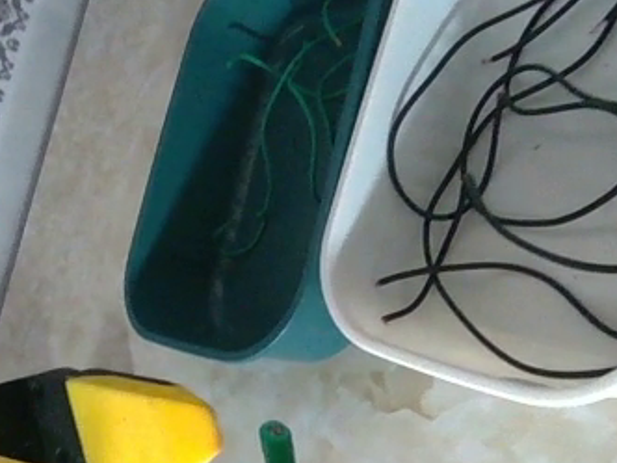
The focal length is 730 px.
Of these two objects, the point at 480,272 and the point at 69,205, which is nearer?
the point at 480,272

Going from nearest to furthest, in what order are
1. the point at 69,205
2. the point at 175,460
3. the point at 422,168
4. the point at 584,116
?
the point at 175,460 < the point at 584,116 < the point at 422,168 < the point at 69,205

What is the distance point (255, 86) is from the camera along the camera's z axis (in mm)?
500

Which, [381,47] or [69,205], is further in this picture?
[69,205]

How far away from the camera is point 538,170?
0.34 metres

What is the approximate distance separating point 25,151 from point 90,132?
16.3 cm

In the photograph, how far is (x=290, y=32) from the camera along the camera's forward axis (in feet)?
1.62

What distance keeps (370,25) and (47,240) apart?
45.6cm

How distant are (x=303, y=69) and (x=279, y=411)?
221 mm

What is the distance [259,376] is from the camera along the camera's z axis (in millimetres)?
435

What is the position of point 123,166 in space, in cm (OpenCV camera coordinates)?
(-16.0, -5.6, 63.4)

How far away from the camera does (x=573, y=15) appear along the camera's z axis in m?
0.35

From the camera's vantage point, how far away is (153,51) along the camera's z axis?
2.153 ft

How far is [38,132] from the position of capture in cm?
82.9

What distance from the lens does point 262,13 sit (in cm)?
48.3

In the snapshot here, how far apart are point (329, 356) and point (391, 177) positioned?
0.11 m

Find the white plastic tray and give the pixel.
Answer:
(508, 378)

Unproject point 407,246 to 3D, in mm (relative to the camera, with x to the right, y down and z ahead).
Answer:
(48, 8, 358)
